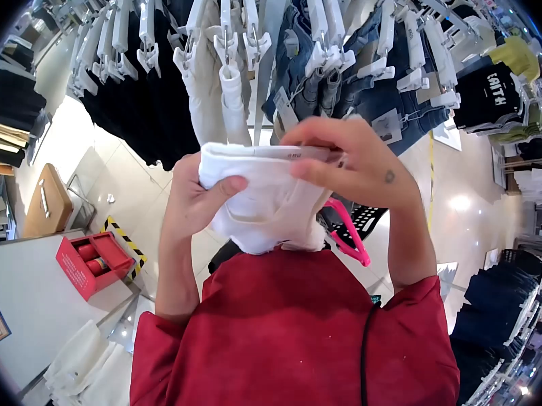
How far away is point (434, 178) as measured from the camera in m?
1.64

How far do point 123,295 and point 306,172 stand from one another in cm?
173.1

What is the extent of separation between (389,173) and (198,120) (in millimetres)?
278

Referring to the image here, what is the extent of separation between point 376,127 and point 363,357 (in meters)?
0.49

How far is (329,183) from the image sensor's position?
0.550 feet

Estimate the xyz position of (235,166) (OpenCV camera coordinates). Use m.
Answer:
(-0.030, -0.030, 0.170)

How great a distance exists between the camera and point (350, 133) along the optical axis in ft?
0.49

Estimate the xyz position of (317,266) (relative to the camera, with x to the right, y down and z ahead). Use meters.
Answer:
(0.096, 0.131, 0.410)

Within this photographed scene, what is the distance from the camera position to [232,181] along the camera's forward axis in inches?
7.28

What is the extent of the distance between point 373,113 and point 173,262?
0.55 m

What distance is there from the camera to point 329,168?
16.5 centimetres

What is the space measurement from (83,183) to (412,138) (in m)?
2.19

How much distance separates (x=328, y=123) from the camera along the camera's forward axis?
156 mm

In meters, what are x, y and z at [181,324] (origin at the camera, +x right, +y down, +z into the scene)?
(-0.136, 0.184, 0.255)

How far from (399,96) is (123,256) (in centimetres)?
174.6

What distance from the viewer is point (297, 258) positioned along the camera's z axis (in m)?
0.44

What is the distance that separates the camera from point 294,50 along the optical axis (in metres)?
0.28

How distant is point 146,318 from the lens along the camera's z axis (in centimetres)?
25.5
